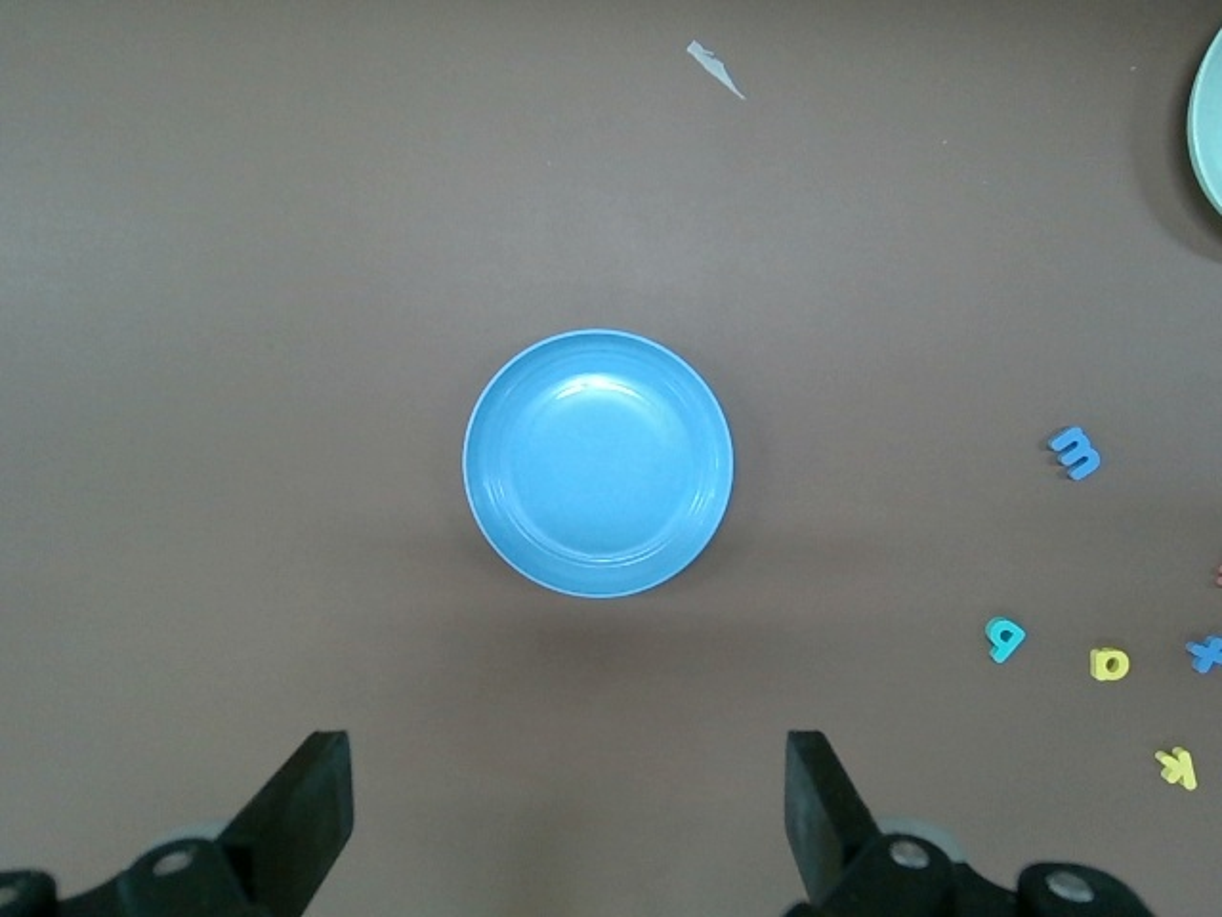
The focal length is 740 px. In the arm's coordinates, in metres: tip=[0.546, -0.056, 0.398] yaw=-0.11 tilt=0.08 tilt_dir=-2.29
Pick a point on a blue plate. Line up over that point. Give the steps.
Blue plate: at (596, 453)
Where the gripper would land: (627, 469)
Offset right in the picture: about -0.023 m
Offset up in the picture: about 0.013 m
Picture right, in the arm's axes = (cos(yaw), sin(yaw)) = (cos(-0.11), sin(-0.11)) = (0.994, -0.110)
Picture up, in the arm's axes = (-sin(yaw), cos(yaw)) = (0.110, 0.994)
Move = offset right * picture right + offset up * picture up = -0.023 * (0.994, -0.110) + 0.013 * (0.110, 0.994) = (-0.021, 0.015) m
Goal = tip + move = (0.546, -0.056) + (-0.021, 0.015) = (0.525, -0.041) m
Distance to move = sqrt((-0.021)^2 + 0.015^2) = 0.026 m
Already lined up (within 0.02 m)? 0.026 >= 0.02, so no
